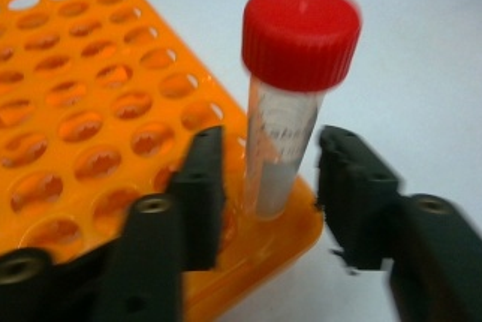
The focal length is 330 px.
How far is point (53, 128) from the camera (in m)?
0.13
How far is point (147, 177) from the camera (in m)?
0.12
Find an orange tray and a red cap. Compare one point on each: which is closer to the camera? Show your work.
Orange tray: pixel (74, 95), depth ~ 14.6 cm
Red cap: pixel (301, 18), depth ~ 5.4 cm
Compare the depths: 5.4 < 14.6
Closer to the camera: red cap
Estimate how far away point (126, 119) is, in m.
0.14
